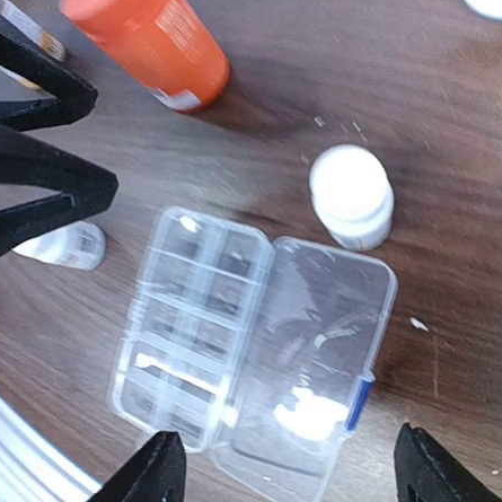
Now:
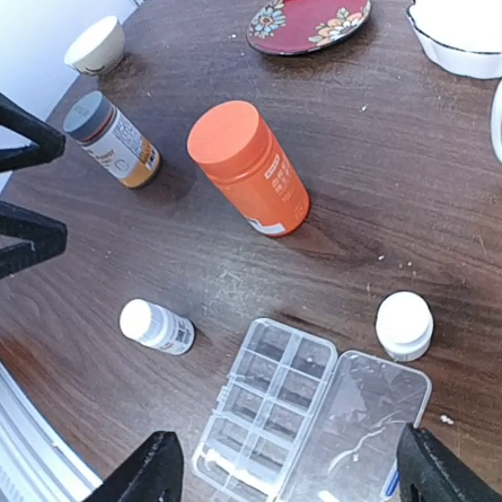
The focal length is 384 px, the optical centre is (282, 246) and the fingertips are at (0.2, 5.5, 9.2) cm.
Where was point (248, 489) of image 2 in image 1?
[181, 426]
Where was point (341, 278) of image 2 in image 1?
[271, 151]
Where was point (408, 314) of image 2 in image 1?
[355, 176]
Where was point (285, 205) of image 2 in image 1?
[194, 67]
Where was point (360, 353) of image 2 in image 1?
[299, 242]
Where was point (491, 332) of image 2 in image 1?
[468, 209]
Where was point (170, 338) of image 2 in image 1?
[73, 249]
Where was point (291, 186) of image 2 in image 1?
[200, 44]
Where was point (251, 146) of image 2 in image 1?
out of view
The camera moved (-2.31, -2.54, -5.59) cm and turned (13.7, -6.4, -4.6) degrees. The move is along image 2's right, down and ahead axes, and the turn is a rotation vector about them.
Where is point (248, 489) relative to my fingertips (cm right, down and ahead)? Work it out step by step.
In image 1: (181, 426)
Lens distortion: too large to triangulate
Estimated depth: about 22.9 cm
Right of the camera: about -2.4 cm
Down from the camera: about 16.8 cm
From the fingertips = (right, down, depth) - fingertips = (-2.4, 16.8, 22.9) - (0.2, 5.5, 9.2) = (-2.6, 11.3, 13.7) cm
Between the fingers? no
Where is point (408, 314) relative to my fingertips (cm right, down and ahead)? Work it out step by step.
In image 1: (355, 176)
Lens distortion: too large to triangulate
Estimated depth: about 19.5 cm
Right of the camera: about 6.7 cm
Down from the camera: about 3.6 cm
From the fingertips = (right, down, depth) - fingertips = (6.7, 3.6, 19.5) - (0.2, 5.5, 9.2) = (6.5, -1.9, 10.3) cm
Between the fingers? no
